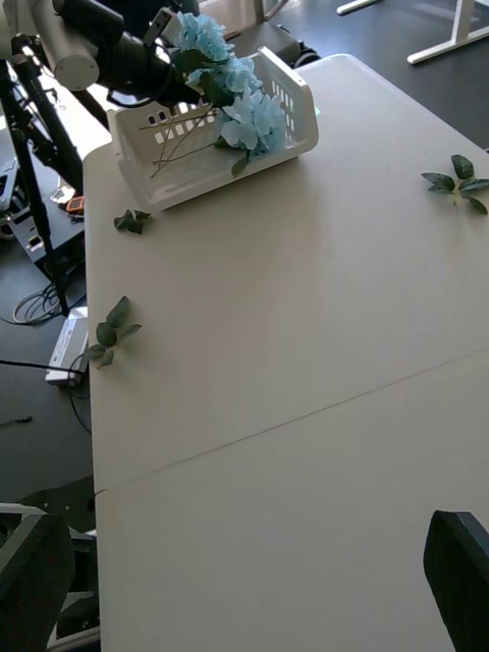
**Estimate the distance from the camera to the blue flowers seen at [239, 93]. No need to be exact.**
roughly 702 millimeters

**Estimate the distance from the camera to point [173, 444]. No need to be exact.**
roughly 495 millimeters

**Estimate the distance from the camera to point [374, 523]. No need to be exact.**
roughly 396 millimeters

